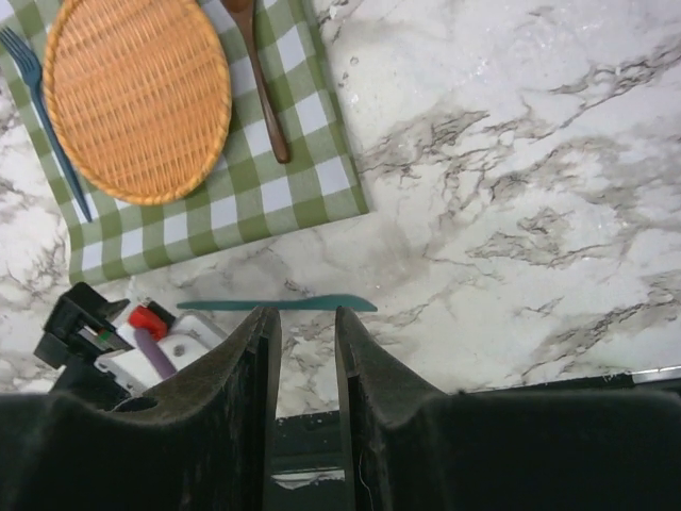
Q: At what distance from the camera does the spot at pixel 234,97 appear? I need it in m.
A: around 0.36 m
Q: How far away from the viewer does the spot at pixel 518,121 sit? I need it in m.
A: around 0.32 m
Q: how far away is the spot at pixel 518,121 from the spot at pixel 312,219
I need it in m.
A: around 0.16 m
Q: the depth at the spot at pixel 182,341? I need it in m.
A: around 0.23 m
Q: What depth would a depth sensor at the camera report for the spot at pixel 117,287? I need it in m.
A: around 0.45 m
Q: Depth to the spot at pixel 312,219, please. I need it in m.
A: around 0.36 m
